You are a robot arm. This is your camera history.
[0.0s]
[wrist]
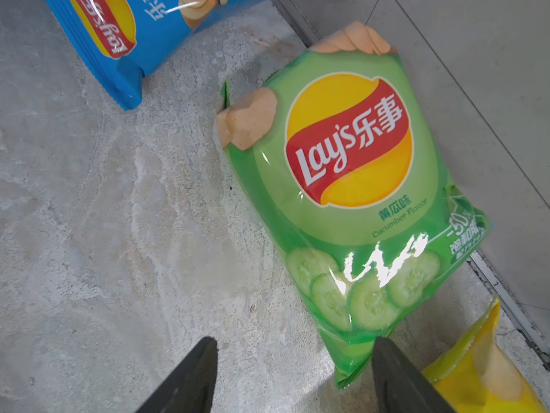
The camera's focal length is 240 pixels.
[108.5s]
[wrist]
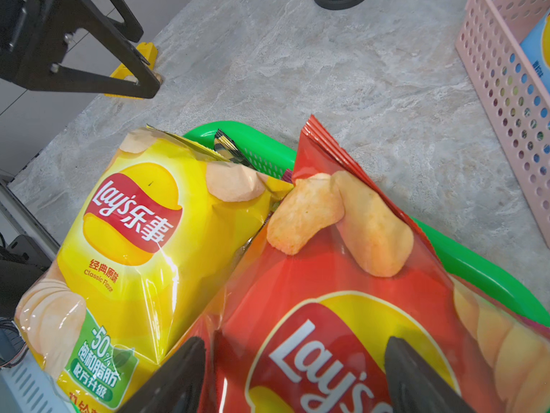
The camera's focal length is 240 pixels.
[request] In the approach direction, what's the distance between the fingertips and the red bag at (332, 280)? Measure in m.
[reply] Approximately 0.012 meters
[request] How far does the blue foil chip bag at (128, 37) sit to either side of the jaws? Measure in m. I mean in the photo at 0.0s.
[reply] Left: 0.109 meters
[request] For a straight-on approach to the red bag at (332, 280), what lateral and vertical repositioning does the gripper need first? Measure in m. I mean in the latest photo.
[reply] Right: 0.014 meters; up: 0.021 meters
